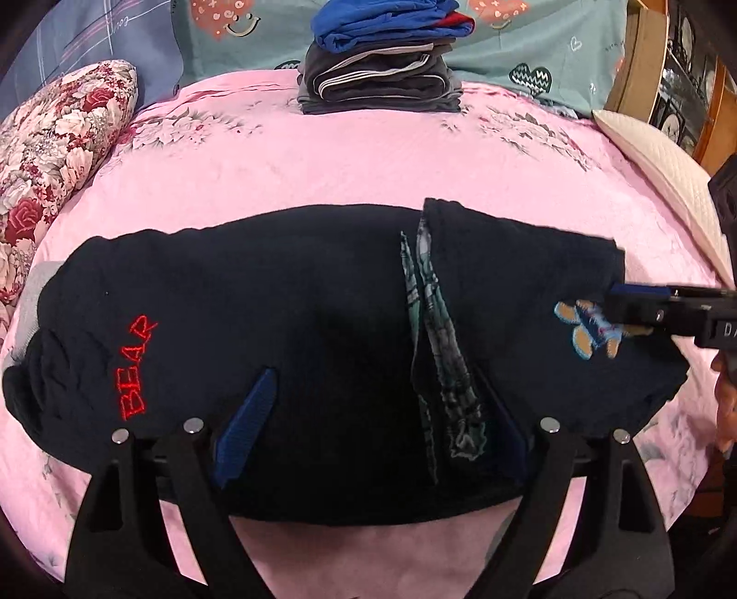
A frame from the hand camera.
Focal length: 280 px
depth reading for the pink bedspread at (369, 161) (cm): 26
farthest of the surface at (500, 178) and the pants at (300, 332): surface at (500, 178)
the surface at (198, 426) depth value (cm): 6
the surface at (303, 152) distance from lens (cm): 27
